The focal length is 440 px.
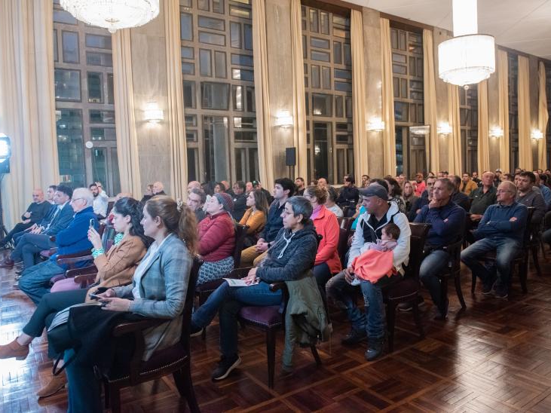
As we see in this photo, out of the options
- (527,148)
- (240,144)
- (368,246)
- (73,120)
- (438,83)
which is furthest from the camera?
(527,148)

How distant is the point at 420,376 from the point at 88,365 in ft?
6.57

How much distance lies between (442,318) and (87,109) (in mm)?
7855

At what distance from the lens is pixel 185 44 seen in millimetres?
9853

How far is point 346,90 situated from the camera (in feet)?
40.6

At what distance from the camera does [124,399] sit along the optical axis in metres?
2.71

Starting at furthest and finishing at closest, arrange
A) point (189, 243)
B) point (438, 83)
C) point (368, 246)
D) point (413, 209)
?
point (438, 83) → point (413, 209) → point (368, 246) → point (189, 243)

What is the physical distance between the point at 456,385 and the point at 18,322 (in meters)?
3.82

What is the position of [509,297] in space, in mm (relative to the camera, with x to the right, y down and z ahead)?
(2361, 917, 4490)

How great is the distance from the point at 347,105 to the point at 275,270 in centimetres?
1032

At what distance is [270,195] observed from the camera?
8.73 metres

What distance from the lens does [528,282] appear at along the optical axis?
201 inches

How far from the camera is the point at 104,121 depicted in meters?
9.09

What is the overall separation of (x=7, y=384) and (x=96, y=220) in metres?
1.52

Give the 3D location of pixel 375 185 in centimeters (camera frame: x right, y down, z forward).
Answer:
(78, -17, 345)

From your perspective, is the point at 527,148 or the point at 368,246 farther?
the point at 527,148

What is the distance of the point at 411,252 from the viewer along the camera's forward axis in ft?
11.6

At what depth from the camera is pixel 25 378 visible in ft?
9.85

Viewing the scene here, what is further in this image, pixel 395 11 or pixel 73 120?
pixel 395 11

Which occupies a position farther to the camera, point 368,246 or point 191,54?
point 191,54

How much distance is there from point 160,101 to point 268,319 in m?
7.49

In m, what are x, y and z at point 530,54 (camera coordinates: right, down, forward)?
(9.86, -5.88, 17.19)

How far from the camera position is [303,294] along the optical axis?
2826 mm
